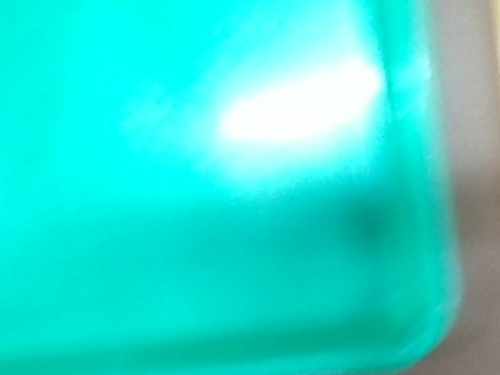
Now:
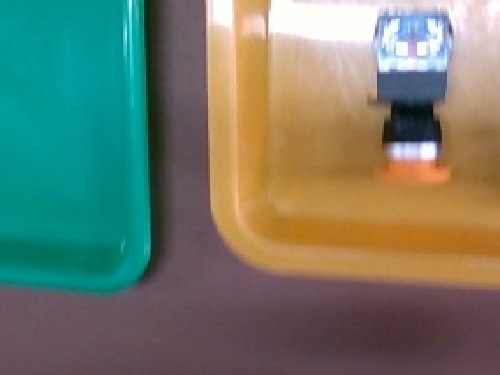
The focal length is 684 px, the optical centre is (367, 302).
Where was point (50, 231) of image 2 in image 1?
[301, 308]
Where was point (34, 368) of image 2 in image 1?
out of view
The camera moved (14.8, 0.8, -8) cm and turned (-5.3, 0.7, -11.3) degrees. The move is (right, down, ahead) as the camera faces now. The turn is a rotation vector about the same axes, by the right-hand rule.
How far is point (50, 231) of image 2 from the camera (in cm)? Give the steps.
Same point in image 1: (301, 308)
Lens distortion: small
Without the rotation = (301, 308) rotated by (5.3, -0.7, 11.3) degrees = (299, 231)
Parallax in x = 299 - 50 = 249 px
Pixels from centre = 299 - 367 = -68 px
Depth = (focal length · move right - pixels from centre · move ahead) / parallax = (684 · 14.8 - (-68) · (-8)) / 249 = (10123.2 - 544) / 249 = 9579.2 / 249 = 38.5 cm
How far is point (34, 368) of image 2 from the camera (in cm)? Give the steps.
Same point in image 1: out of view, so can't triangulate
Estimated depth ≈ 40.9 cm
